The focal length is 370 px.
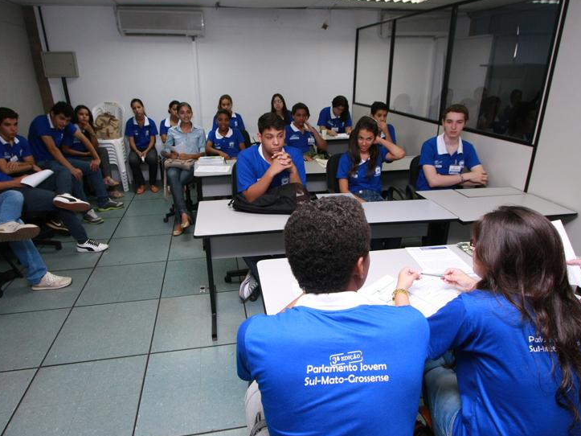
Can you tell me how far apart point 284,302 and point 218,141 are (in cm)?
345

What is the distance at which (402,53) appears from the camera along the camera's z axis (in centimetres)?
631

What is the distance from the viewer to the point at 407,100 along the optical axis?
19.6ft

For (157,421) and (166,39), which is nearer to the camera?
(157,421)

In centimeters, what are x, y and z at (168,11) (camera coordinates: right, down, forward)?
(-184, -308, 542)

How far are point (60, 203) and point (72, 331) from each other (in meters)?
1.36

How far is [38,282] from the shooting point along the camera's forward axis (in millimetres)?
2831

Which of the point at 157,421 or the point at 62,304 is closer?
the point at 157,421

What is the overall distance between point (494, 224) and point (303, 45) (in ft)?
19.7

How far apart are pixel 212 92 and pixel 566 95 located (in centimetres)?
505

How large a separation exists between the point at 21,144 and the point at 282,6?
421 centimetres

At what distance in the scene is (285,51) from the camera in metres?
6.21

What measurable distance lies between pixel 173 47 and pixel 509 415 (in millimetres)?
6326

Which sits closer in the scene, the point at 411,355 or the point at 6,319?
the point at 411,355

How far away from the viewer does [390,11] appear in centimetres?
629

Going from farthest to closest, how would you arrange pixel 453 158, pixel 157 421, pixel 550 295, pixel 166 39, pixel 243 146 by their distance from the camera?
pixel 166 39
pixel 243 146
pixel 453 158
pixel 157 421
pixel 550 295

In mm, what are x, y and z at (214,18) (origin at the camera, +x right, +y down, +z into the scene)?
(-1211, -3164, 5787)

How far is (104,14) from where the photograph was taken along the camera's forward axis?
546 cm

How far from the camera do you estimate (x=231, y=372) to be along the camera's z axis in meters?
2.05

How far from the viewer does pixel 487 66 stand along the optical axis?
23.2ft

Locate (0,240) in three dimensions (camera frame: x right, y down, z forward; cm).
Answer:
(-208, 16, 256)

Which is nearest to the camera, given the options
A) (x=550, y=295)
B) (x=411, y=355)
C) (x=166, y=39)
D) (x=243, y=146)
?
(x=411, y=355)

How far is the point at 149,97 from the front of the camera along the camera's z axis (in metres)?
5.97
